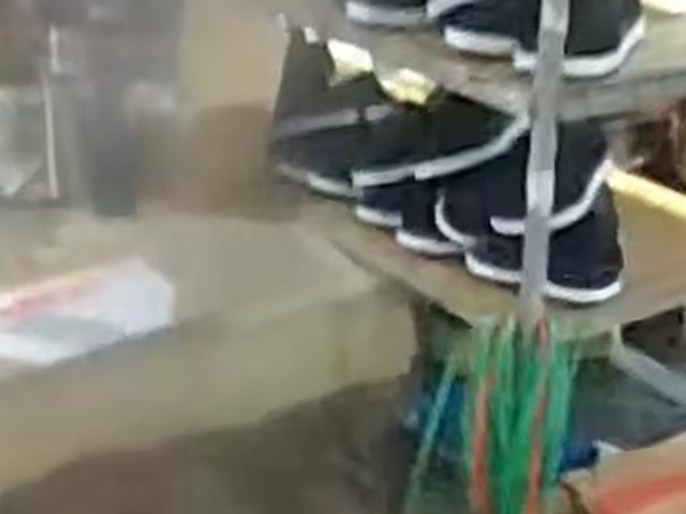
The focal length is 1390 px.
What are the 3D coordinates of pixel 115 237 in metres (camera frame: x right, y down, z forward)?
(-0.321, -0.028, 1.988)

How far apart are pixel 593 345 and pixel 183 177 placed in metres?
0.759

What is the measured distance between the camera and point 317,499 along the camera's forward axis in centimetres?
216.0

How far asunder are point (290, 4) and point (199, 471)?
1.002 m

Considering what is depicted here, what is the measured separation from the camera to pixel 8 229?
2.181m

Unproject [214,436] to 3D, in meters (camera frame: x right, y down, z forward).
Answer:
(-0.194, 0.272, 2.107)

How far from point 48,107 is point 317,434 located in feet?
2.242

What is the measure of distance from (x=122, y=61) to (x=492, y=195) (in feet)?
2.388

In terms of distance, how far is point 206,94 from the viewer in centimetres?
236.7

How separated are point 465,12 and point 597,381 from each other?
77.3cm

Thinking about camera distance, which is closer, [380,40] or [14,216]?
[380,40]

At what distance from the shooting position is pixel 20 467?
1.997 m

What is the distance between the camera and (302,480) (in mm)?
2149

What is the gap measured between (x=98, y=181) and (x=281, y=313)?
39.0 cm

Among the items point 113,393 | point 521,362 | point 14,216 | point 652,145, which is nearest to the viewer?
point 521,362

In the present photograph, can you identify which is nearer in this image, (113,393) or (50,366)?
(50,366)

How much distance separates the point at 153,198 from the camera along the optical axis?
231.5cm

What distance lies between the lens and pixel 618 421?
2.276 meters

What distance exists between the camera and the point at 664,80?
204.8 cm

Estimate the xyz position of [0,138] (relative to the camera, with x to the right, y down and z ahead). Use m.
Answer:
(-0.576, -0.200, 2.389)

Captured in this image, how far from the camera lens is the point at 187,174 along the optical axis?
91.46 inches

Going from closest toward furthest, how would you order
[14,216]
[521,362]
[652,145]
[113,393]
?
[521,362]
[113,393]
[14,216]
[652,145]
